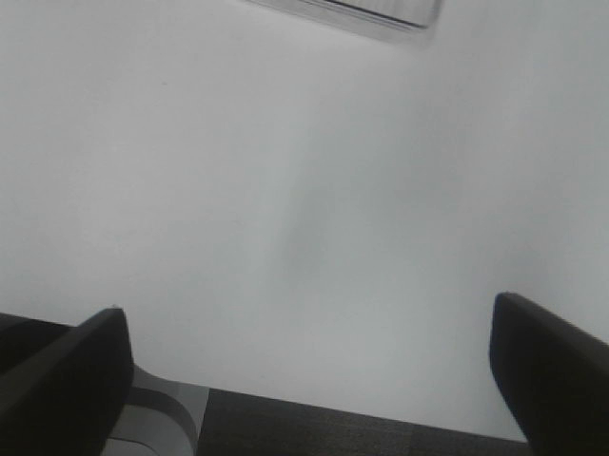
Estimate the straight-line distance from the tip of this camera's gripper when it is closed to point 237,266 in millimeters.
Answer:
205

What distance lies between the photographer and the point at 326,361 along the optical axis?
0.33 metres

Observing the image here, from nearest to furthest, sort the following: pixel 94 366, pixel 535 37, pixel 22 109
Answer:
pixel 94 366 → pixel 22 109 → pixel 535 37

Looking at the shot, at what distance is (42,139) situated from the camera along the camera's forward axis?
0.987 ft

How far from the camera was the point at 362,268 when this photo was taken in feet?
1.08

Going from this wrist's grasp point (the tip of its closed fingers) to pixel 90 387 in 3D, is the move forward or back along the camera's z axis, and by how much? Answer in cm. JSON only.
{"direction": "back", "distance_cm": 2.1}

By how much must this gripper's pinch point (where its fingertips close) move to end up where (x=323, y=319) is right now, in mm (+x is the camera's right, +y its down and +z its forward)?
(13, 44, 209)

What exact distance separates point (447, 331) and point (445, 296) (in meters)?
0.03

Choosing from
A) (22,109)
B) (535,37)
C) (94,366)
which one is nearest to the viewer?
(94,366)

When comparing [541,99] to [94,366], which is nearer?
[94,366]

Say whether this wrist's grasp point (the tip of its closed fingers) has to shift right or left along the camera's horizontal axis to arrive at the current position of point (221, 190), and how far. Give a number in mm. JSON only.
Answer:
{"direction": "left", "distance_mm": 55}

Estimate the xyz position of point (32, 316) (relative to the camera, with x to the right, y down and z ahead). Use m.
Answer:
(-0.175, 0.068, 0.310)

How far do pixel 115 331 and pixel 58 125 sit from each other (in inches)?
9.25

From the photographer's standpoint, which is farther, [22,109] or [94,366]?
[22,109]

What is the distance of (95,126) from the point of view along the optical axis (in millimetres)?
304

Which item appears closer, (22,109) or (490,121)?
(22,109)

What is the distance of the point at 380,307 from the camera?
33.2cm

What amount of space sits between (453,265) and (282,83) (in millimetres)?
173

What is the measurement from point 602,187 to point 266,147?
240mm

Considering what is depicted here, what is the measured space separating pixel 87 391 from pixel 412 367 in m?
0.28

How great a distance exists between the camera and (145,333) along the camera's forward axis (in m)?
0.32

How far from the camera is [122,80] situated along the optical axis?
30.3 centimetres

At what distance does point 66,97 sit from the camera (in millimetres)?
300

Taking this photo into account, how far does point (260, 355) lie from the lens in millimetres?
327

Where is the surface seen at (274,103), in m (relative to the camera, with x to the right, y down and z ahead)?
(-0.020, -0.071, 0.314)

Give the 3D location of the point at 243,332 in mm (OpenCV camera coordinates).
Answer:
(-42, 83, 324)

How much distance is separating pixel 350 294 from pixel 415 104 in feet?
0.45
